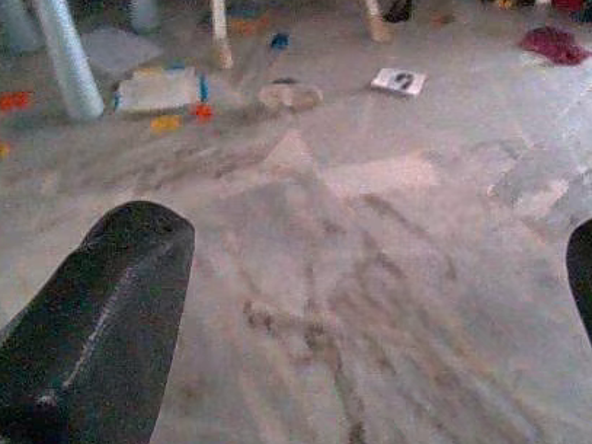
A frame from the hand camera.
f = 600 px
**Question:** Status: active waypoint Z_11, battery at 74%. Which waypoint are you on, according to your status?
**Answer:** My active waypoint is Z_11.

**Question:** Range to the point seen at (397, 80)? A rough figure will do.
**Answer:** 162 cm

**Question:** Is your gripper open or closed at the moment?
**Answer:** My gripper is open.

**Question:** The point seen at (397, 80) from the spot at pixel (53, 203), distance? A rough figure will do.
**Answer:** 93 cm

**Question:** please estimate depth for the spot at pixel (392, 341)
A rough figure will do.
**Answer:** 100 cm

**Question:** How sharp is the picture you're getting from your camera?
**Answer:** Blurry and grainy

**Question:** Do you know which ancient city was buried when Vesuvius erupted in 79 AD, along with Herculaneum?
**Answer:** Pompeii

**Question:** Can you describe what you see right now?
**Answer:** I see a grey, streaked floor with small colourful items scattered across it, some furniture legs at the back, and my dark gripper fingers at the edges.

